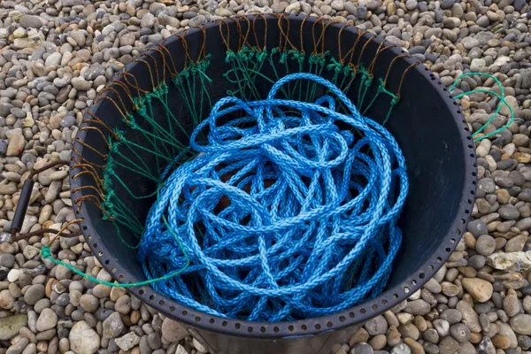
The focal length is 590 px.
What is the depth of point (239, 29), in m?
0.856
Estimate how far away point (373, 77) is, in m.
0.841
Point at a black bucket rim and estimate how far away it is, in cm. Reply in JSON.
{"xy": [307, 323], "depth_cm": 60.1}
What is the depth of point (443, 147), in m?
0.748
